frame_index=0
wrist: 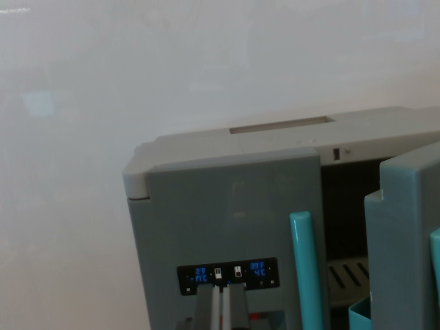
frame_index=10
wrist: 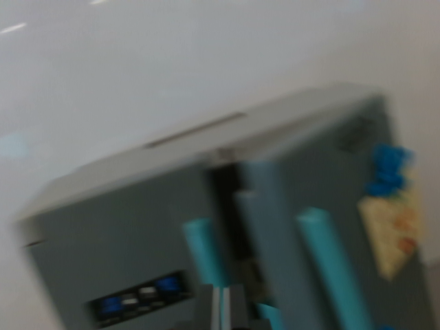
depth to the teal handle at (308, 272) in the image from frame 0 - 0.36 m
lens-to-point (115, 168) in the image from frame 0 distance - 0.60 m
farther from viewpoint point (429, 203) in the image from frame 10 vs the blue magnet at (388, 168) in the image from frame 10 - Point (429, 203) in the image from frame 10
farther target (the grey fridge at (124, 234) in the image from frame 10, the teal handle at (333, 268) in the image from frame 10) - The grey fridge
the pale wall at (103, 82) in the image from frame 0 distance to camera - 0.57 m
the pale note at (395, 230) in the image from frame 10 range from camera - 0.39 m
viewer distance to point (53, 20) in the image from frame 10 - 0.55 m
